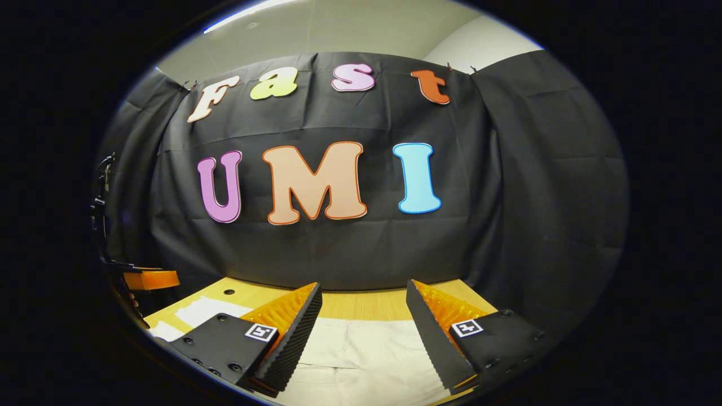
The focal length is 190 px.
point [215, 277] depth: 59.6 cm
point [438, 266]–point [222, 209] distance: 87.5 cm
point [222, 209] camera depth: 55.3 cm
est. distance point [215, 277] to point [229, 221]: 37.5 cm
